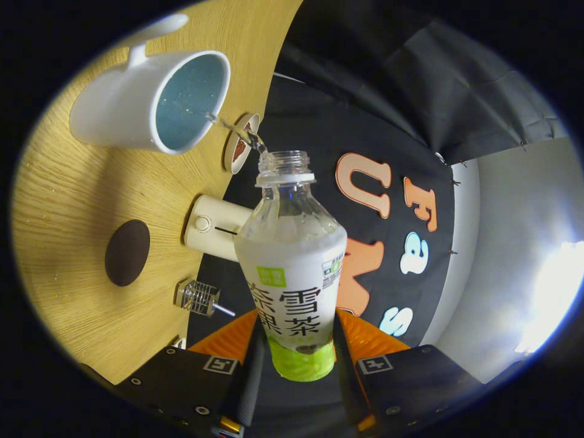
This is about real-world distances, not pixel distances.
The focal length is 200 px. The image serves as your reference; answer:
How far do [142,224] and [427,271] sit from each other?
3.924ft

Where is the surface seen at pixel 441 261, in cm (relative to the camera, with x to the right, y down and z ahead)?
(91.4, 29.3, 94.9)

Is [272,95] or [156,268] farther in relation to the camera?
[272,95]

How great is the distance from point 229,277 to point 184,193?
372mm

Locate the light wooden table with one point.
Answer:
(76, 201)

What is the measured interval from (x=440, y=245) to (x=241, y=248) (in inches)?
50.42

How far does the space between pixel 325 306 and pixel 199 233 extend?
0.32 metres

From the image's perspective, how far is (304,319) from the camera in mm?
96

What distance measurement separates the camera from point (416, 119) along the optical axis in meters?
0.88

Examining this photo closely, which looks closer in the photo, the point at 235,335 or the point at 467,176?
the point at 235,335

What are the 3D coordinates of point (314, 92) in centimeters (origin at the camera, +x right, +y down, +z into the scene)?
(11.4, -80.3, 88.2)

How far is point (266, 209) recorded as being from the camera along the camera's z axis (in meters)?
0.09

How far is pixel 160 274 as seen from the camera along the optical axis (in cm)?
29.9

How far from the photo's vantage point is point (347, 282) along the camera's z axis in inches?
26.93

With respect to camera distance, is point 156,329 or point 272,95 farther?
point 272,95

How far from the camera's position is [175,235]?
328 mm

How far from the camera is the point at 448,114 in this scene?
0.73 metres

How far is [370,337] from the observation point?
0.09 m
